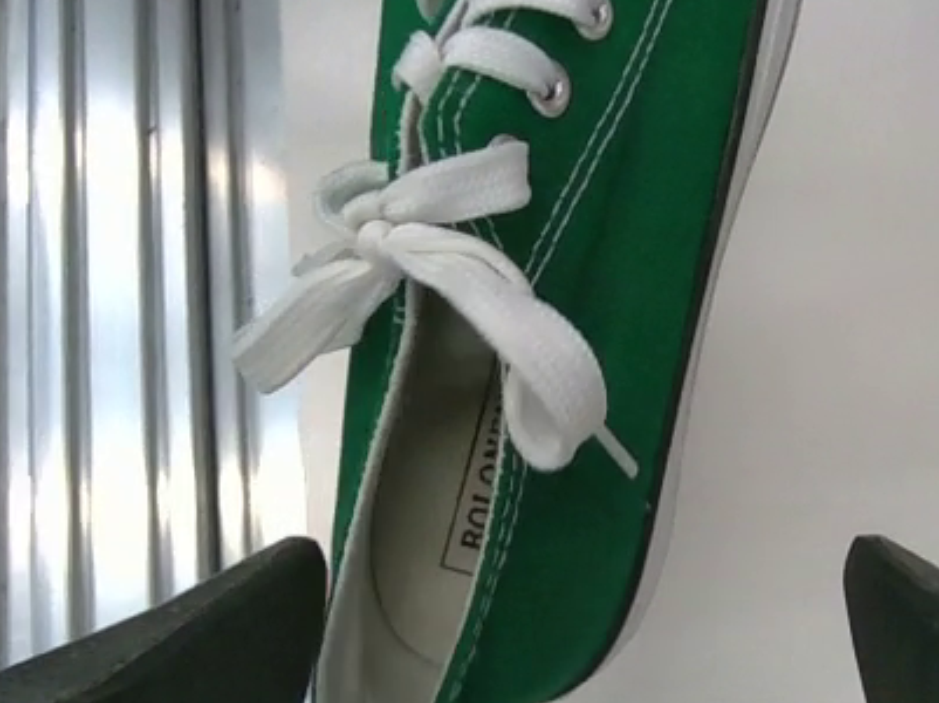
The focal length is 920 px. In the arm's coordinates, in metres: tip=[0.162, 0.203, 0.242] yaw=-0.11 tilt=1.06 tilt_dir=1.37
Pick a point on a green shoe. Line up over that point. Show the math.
Green shoe: at (516, 277)
Spot straight below the gripper: (566, 565)
Offset right in the picture ≈ -0.013 m
Offset up in the picture ≈ 0.039 m
Picture right, in the arm's axes = (cos(yaw), sin(yaw)) = (cos(-0.11), sin(-0.11)) = (0.994, -0.110)
Picture up, in the arm's axes = (-sin(yaw), cos(yaw)) = (0.110, 0.994)
Move = offset right × picture right + offset up × picture up = -0.013 × (0.994, -0.110) + 0.039 × (0.110, 0.994) = (-0.009, 0.040) m
Target = tip + move = (0.162, 0.203) + (-0.009, 0.040) = (0.153, 0.243) m
Length of the move = √((-0.009)² + 0.040²) = 0.041 m
Lined up to begin with (within 0.02 m)? 0.041 ≥ 0.02, so no
